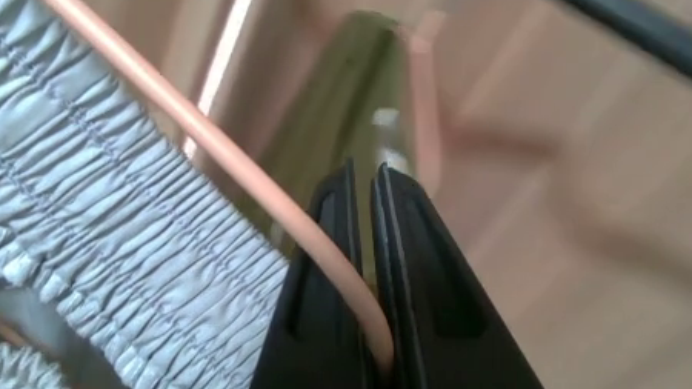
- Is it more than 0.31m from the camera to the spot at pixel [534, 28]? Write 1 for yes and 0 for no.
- 1
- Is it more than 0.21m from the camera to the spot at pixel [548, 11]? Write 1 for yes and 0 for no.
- 1
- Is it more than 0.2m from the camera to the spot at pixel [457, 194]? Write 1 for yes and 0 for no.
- 1
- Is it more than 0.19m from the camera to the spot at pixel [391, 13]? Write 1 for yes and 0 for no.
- 1
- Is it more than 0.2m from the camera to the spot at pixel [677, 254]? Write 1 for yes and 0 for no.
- 1
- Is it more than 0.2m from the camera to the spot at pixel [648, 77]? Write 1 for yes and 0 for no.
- 1
